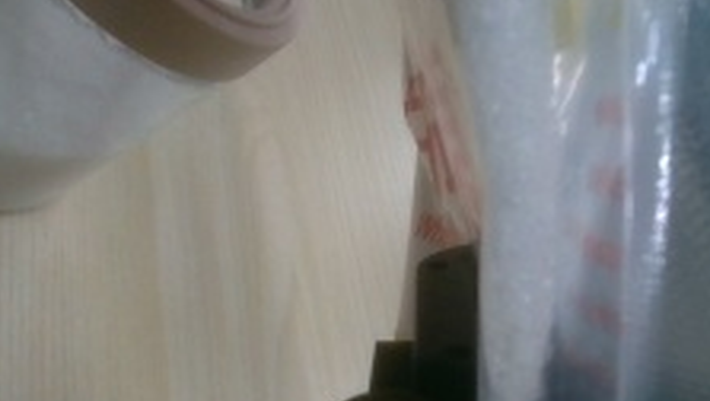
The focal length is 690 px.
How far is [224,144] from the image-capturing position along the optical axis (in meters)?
0.282

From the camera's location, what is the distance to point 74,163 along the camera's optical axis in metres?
0.184

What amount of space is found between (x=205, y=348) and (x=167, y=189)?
57 mm

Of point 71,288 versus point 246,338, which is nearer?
point 71,288

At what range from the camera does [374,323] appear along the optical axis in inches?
12.19

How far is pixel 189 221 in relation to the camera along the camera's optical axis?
246 mm

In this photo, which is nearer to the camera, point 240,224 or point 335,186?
point 240,224

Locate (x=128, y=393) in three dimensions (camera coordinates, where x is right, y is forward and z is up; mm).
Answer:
(-62, 196, -54)

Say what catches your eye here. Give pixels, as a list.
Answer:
- bag (571, 224)

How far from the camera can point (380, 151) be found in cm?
38.9

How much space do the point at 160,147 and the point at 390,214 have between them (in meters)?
0.145

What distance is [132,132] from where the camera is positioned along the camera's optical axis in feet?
0.577

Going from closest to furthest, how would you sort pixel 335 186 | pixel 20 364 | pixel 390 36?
pixel 20 364 < pixel 335 186 < pixel 390 36

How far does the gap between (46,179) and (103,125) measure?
27 millimetres

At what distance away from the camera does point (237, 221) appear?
0.267 m

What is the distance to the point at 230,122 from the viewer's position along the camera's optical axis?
291mm

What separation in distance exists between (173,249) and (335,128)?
0.480ft

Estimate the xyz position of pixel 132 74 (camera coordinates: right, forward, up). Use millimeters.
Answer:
(-46, 155, 26)
